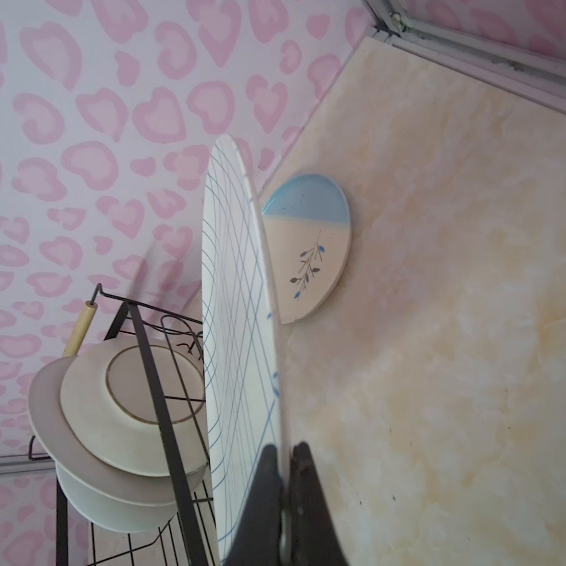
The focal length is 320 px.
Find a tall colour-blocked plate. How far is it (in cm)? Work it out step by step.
Location: (305, 212)
Endpoints: (299, 175), (321, 304)
Apparent size = √((321 − 299)² + (304 − 175)²) = 131 px
Real size ≈ 19.0 cm
Distance = focal length × real size / apparent size = 320 × 19.0 / 131 = 46.4 cm
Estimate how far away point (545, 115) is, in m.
0.278
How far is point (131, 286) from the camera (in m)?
0.635
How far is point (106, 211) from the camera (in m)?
0.527
